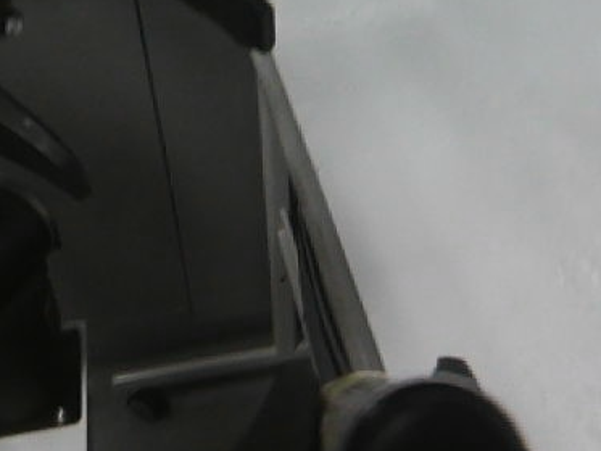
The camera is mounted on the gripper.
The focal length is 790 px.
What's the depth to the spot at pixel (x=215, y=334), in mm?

The camera is 1429 mm from the spot at pixel (x=215, y=334).

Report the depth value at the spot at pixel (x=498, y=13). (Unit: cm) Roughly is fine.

Approximately 45 cm.

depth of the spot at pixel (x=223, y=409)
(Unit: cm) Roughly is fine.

That's 142 cm.

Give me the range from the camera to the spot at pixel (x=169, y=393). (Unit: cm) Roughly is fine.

About 145 cm.

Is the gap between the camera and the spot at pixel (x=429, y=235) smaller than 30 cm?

no

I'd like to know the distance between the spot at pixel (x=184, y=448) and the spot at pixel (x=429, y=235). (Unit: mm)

Close to 1050 mm.

